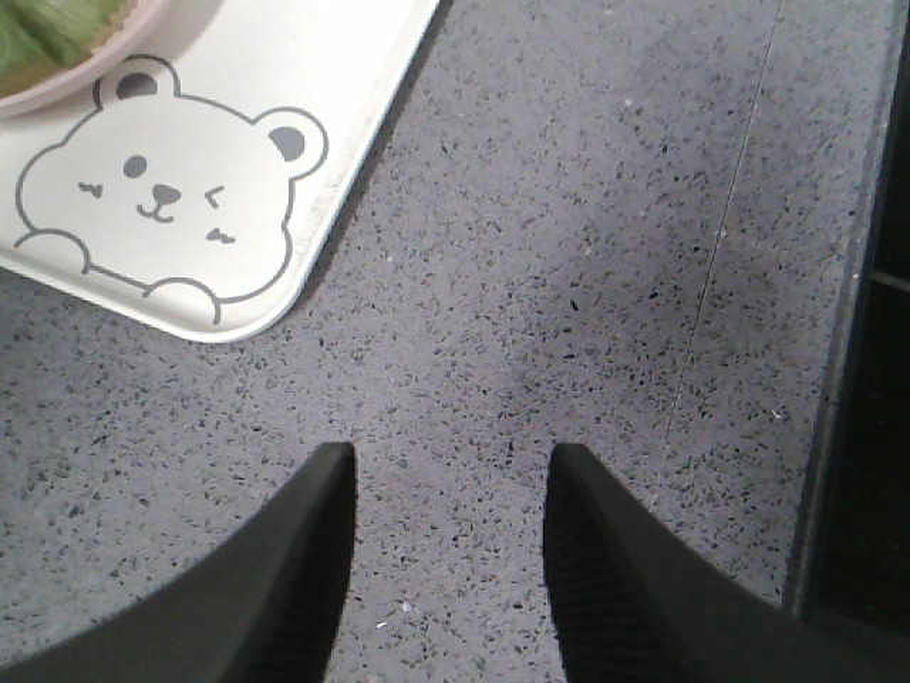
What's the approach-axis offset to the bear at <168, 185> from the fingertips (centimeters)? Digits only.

19

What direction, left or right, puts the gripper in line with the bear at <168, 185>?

left

